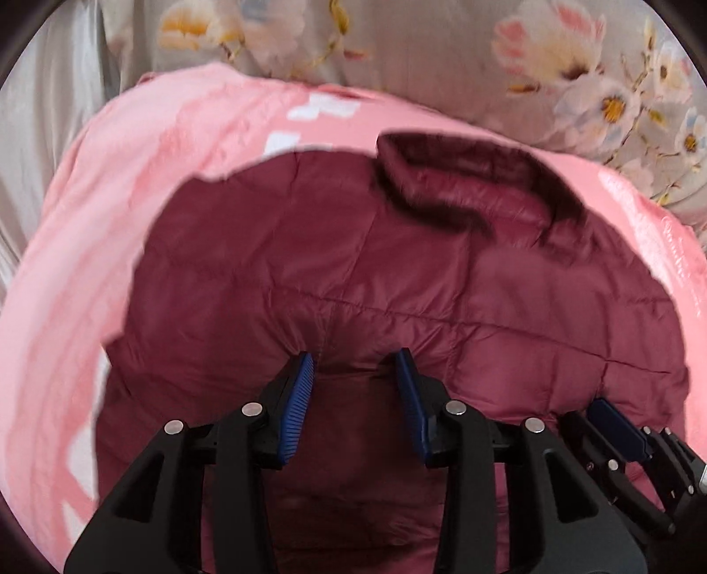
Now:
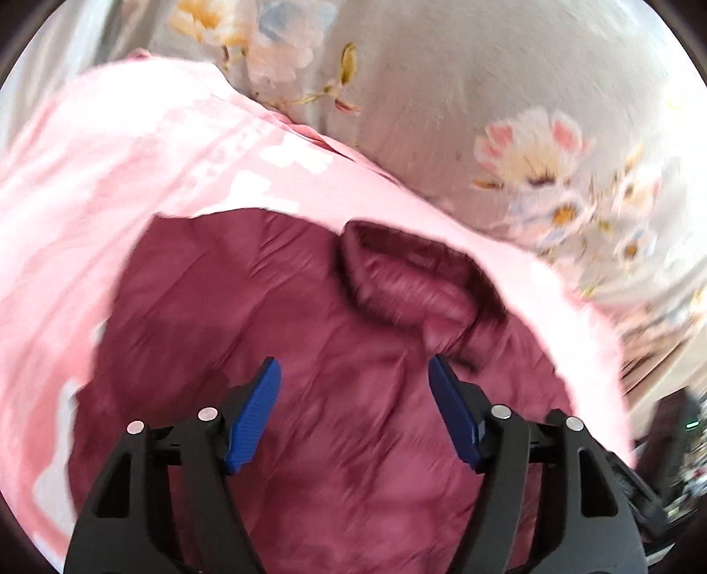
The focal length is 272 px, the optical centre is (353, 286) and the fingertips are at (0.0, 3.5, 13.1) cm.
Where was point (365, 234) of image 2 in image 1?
[405, 147]
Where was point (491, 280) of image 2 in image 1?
[554, 171]
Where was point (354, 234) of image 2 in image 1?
[388, 145]
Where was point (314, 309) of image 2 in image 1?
[360, 219]
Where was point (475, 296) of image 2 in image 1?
[544, 197]
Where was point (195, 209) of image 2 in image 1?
[229, 170]
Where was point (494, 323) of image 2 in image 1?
[571, 221]
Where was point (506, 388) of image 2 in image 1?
[603, 285]
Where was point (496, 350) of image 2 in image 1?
[581, 246]
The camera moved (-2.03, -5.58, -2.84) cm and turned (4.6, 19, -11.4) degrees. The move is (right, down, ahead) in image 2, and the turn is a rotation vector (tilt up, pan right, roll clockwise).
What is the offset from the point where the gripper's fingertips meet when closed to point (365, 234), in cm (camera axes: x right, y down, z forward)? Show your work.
Same point in image 1: (405, 147)
Lens distortion: too large to triangulate
Depth ~ 27.4 cm
Right of the camera = (x - centre x) * depth / focal length = (365 - 353) * 27.4 / 272 = 1.2 cm
Down from the camera = (y - centre y) * depth / focal length = (234 - 286) * 27.4 / 272 = -5.2 cm
From the fingertips = (right, down, depth) - fingertips = (1.2, -5.2, 27.4) - (0.0, 3.5, 13.1) = (1.2, -8.7, 14.3) cm
Would the fingertips close on that exact spot? no
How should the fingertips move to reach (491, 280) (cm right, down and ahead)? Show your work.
Same point in image 1: (554, 171)
Lens distortion: too large to triangulate
Depth ~ 30.5 cm
Right of the camera ~ 17.1 cm
Down from the camera ~ -0.7 cm
From the fingertips = (right, down, depth) - fingertips = (17.1, -0.7, 30.5) - (0.0, 3.5, 13.1) = (17.1, -4.2, 17.4) cm
Would the fingertips close on that exact spot? no
